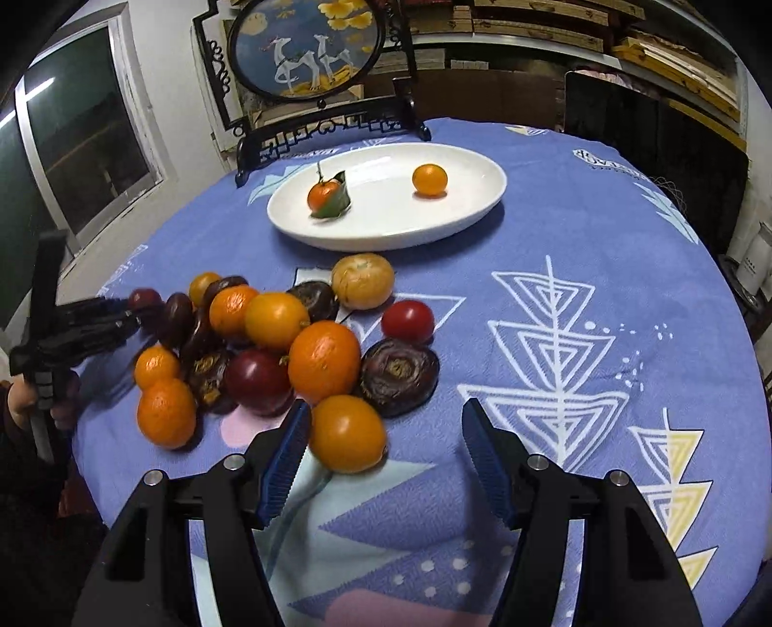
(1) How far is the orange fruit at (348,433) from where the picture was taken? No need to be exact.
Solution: 5 inches
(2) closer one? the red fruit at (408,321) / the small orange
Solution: The red fruit
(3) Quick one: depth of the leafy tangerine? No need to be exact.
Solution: 11 inches
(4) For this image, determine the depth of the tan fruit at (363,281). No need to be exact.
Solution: 7 inches
